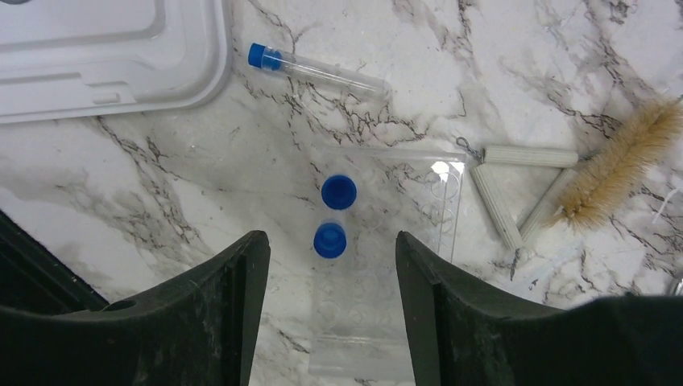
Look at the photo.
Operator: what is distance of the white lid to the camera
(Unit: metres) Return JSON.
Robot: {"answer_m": 0.196}
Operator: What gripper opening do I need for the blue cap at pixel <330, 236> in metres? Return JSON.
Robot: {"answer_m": 0.013}
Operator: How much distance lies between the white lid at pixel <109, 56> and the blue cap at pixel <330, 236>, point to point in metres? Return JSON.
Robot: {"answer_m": 0.170}
